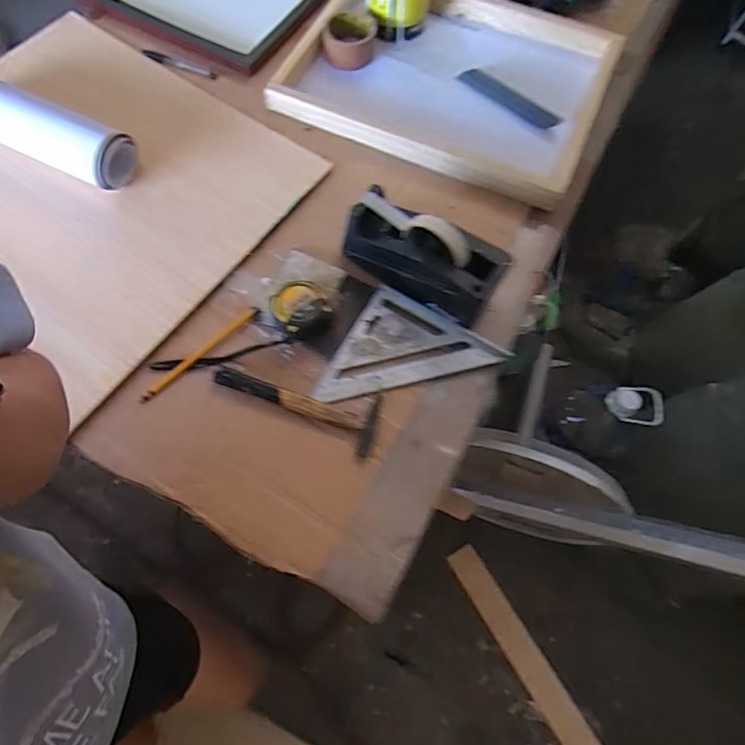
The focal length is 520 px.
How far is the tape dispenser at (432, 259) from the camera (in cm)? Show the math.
Edges: (348, 218), (493, 293)
Real size: about 20.6 cm
Size in pixels = sqrt((493 - 348)^2 + (293 - 218)^2) = 163 px
Distance = focal length * real size / size in pixels = 520 * 20.6 / 163 = 65.7 cm
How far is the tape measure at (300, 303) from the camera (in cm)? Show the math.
Edges: (273, 317), (322, 290)
Real size: about 7.2 cm
Size in pixels = sqrt((322 - 273)^2 + (317 - 290)^2) = 56 px
Distance = focal length * real size / size in pixels = 520 * 7.2 / 56 = 66.9 cm
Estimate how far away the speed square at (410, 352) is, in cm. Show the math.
Edges: (312, 397), (508, 351)
Real size: about 25.8 cm
Size in pixels = sqrt((508 - 312)^2 + (397 - 351)^2) = 201 px
Distance = focal length * real size / size in pixels = 520 * 25.8 / 201 = 66.7 cm
